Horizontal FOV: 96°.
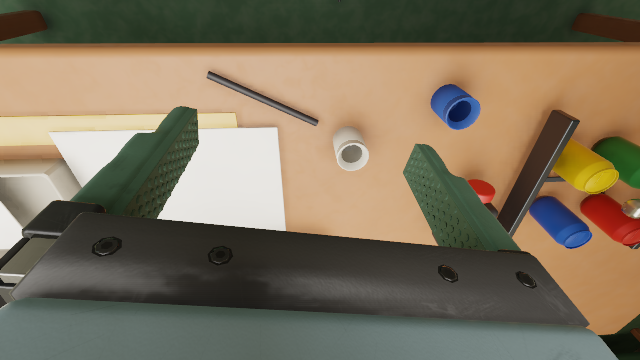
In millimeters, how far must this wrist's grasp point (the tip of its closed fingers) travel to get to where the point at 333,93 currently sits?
330

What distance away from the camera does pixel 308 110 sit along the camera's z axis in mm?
473

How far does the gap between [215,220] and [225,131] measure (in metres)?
0.210

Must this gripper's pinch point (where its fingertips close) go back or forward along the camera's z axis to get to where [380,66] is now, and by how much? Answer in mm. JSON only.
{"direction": "forward", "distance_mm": 288}

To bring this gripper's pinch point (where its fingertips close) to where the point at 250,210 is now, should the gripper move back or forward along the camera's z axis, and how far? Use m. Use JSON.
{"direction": "forward", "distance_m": 0.432}

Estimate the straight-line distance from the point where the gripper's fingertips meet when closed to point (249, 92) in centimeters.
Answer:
32.4

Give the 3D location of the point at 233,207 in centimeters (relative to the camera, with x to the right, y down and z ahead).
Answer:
(-17.2, 5.5, 57.6)

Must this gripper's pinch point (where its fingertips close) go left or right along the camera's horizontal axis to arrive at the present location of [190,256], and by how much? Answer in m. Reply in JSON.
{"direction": "left", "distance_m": 0.020}

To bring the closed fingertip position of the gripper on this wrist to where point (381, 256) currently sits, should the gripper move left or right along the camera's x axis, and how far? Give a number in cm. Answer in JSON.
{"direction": "right", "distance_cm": 2.0}

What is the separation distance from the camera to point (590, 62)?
1.504 ft

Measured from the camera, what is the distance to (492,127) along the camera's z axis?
0.516 meters

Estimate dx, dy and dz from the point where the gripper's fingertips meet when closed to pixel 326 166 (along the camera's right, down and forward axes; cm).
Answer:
(1.8, -0.6, 38.9)

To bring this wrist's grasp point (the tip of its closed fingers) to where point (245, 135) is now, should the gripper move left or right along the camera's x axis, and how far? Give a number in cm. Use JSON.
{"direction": "left", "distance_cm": 11.9}

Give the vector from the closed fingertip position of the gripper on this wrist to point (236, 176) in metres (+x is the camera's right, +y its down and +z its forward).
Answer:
(-0.148, 0.013, 0.379)

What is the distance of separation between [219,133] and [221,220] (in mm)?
202

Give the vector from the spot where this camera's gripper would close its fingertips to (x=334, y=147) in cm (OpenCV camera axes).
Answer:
(3.0, -3.5, 33.4)

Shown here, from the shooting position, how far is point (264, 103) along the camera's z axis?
17.71 inches

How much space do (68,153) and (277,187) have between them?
34.9 cm

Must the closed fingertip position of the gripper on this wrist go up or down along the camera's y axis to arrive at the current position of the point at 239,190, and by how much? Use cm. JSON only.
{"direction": "down", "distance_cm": 3.9}

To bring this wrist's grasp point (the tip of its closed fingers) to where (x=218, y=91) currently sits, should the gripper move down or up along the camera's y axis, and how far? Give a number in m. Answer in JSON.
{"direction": "up", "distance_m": 0.117}
